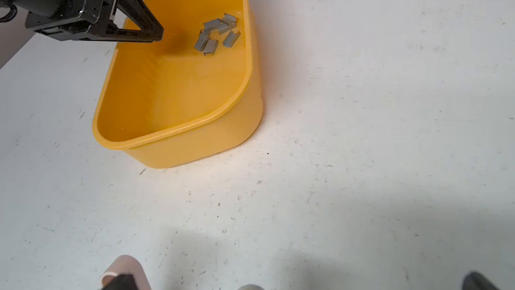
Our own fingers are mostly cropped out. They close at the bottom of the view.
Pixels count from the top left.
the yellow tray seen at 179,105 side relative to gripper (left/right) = Left.
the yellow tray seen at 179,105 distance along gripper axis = 0.284 m.
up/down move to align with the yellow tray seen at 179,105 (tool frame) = Down by 0.091 m.
